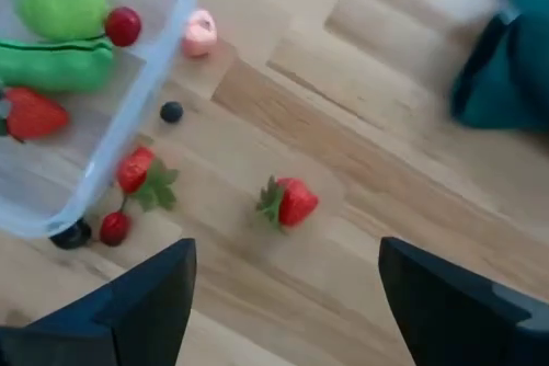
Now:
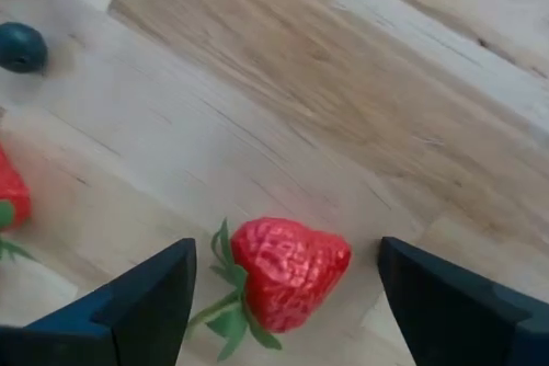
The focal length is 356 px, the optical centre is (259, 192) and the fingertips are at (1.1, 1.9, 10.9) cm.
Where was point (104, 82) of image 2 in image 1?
[208, 129]
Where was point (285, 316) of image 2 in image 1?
[298, 213]
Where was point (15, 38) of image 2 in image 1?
[173, 108]
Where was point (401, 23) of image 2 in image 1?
[332, 111]
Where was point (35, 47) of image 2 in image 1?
[179, 113]
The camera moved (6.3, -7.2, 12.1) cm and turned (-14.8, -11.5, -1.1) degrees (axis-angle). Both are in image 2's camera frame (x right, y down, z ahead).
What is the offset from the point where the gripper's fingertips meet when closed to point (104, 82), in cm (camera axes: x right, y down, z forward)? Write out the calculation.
In image 1: (208, 129)
Lens distortion: small
Corrected for the turn = (208, 129) rotated by (14.8, 11.5, 1.1) degrees = (281, 28)
Parallax in x = 281 - 104 = 177 px
Pixels from centre = 281 - 259 = 22 px
Depth = (focal length × move right - pixels from centre × move ahead) / parallax = (356 × 6.3 - 22 × 12.1) / 177 = (2242.8 - 266.2) / 177 = 1976.6 / 177 = 11.2 cm
Right of the camera = (x - centre x) × depth / focal length = (104 - 259) × 11.2 / 356 = -4.9 cm
Down from the camera = (y - centre y) × depth / focal length = (82 - 192) × 11.2 / 356 = -3.5 cm
From the fingertips = (right, down, depth) - fingertips = (-4.9, -3.5, 11.2) - (1.1, 1.9, 10.9) = (-6.0, -5.4, 0.3) cm
Between the fingers? no
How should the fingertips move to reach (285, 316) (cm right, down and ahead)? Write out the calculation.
In image 1: (298, 213)
Lens distortion: small
Corrected for the turn = (298, 213) rotated by (14.8, 11.5, 1.1) degrees = (375, 120)
Parallax in y = 120 - 316 = -196 px
Pixels from centre = 120 - 192 = -72 px
Depth = (focal length × move down - pixels from centre × move ahead) / parallax = (356 × (-7.2) - (-72) × 12.1) / (-196) = (-2563.2 - (-871.2)) / (-196) = -1692 / (-196) = 8.6 cm
Right of the camera = (x - centre x) × depth / focal length = (285 - 259) × 8.6 / 356 = 0.6 cm
Down from the camera = (y - centre y) × depth / focal length = (316 - 192) × 8.6 / 356 = 3.0 cm
From the fingertips = (right, down, depth) - fingertips = (0.6, 3.0, 8.6) - (1.1, 1.9, 10.9) = (-0.5, 1.1, -2.3) cm
Between the fingers? maybe
